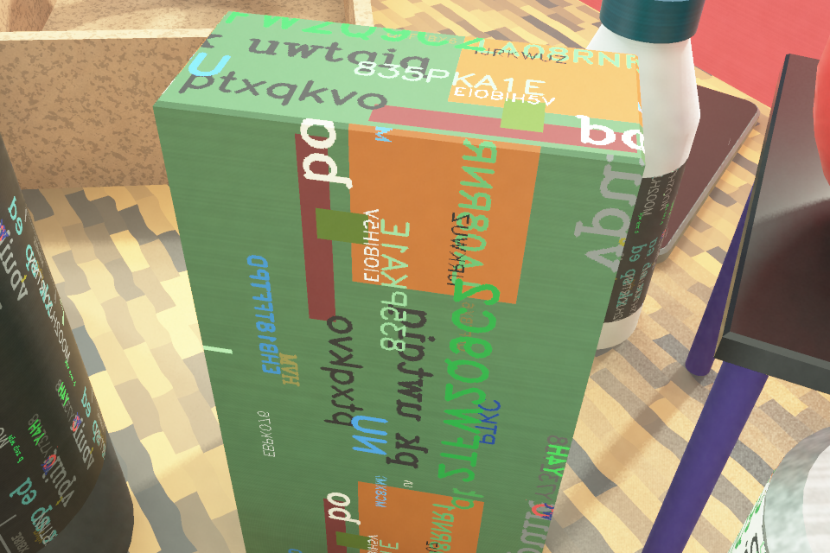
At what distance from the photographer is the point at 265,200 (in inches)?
6.10

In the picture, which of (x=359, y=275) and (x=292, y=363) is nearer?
(x=359, y=275)

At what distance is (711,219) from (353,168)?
0.928ft

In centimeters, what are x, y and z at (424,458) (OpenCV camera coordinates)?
(0.2, 4.5, 20.1)

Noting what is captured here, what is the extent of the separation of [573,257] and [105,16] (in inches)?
17.93

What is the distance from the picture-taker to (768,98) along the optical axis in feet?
2.818

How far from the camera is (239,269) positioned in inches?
6.62

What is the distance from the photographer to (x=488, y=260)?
15.5 centimetres

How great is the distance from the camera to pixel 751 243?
17.6 cm

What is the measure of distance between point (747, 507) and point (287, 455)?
158mm

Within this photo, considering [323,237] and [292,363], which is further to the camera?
[292,363]

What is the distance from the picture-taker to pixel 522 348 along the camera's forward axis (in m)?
0.170

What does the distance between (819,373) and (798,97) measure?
10.2 cm

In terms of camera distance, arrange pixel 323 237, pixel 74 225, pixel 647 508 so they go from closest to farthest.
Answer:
pixel 323 237 < pixel 647 508 < pixel 74 225

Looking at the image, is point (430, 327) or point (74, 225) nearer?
point (430, 327)

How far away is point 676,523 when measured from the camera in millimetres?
210

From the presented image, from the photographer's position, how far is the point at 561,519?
26.5 centimetres

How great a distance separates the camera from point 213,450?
0.921 ft

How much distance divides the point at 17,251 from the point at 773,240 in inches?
6.38

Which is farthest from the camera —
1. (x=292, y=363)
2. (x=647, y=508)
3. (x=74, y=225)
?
(x=74, y=225)

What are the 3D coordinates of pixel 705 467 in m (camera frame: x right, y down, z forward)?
(0.068, 0.045, 0.193)

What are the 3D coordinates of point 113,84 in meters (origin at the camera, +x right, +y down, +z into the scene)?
(-0.130, -0.083, 0.354)

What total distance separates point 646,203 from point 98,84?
236 millimetres
